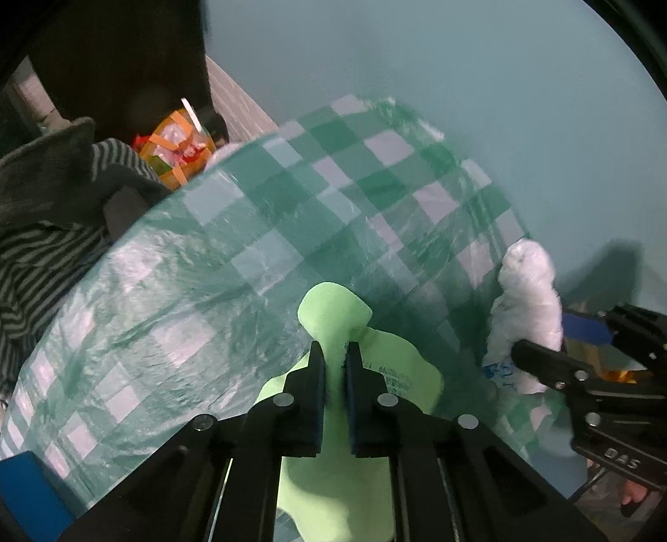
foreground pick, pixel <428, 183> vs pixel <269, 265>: pixel <269, 265>
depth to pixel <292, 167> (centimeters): 17.7
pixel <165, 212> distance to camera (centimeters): 15.1
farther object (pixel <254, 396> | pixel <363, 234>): pixel <363, 234>
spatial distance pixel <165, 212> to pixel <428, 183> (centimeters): 20.1
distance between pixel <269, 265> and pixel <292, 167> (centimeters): 7.4
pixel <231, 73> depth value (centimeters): 51.6
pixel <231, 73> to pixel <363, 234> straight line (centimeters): 67.6
